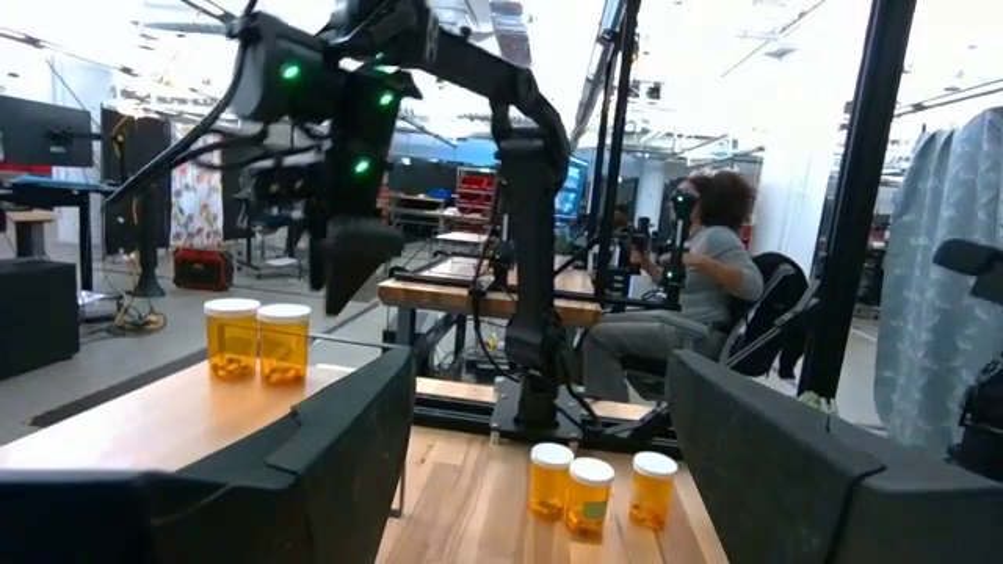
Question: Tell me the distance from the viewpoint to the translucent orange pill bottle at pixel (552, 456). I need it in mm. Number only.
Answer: 540

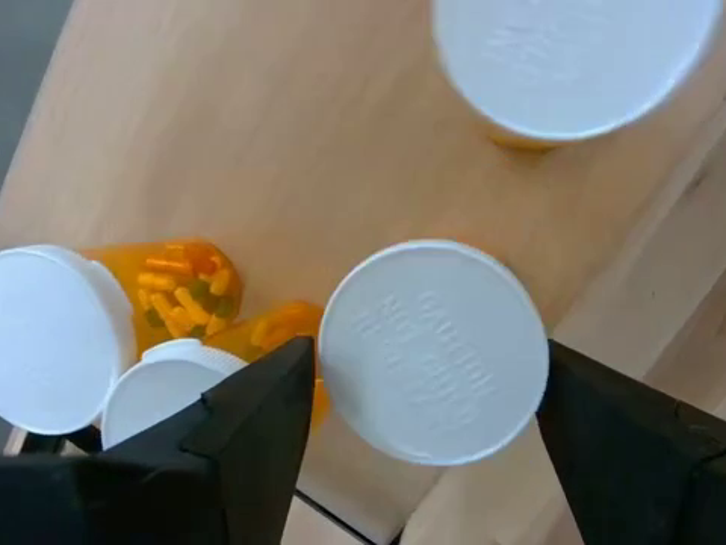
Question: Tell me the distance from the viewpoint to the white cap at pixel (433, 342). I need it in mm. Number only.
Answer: 89

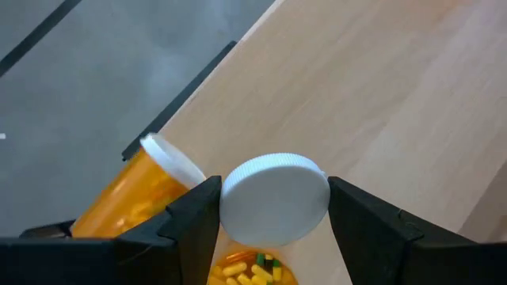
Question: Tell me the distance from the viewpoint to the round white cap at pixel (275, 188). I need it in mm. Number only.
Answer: 94

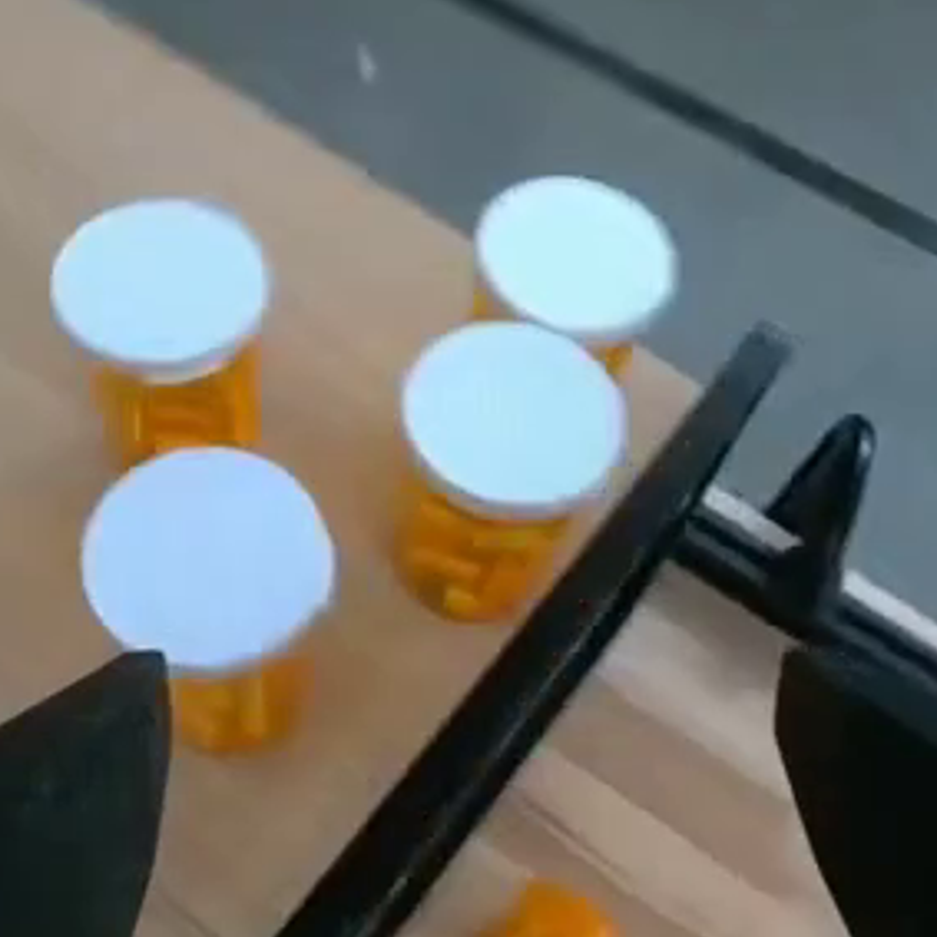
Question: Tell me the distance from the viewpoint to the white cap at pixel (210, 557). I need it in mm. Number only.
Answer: 195

